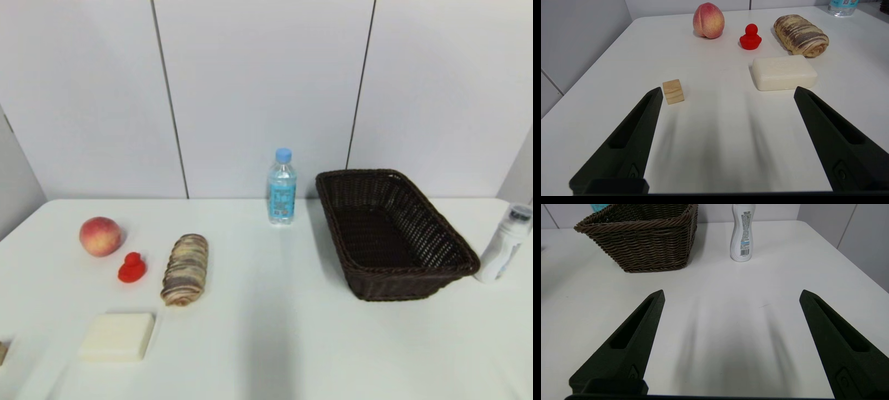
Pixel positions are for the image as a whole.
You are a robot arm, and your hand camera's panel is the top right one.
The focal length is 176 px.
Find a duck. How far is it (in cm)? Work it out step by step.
Pixel: (750, 38)
Edge pixels: (745, 49), (757, 27)
Size in pixels = √((757 - 745)² + (49 - 27)²) = 25 px
Physical size ≈ 4.9 cm
Distance = focal length · physical size / size in pixels = 176 · 4.9 / 25 = 34.5 cm
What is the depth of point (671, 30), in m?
0.475
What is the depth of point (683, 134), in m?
0.220
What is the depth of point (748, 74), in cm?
30.5
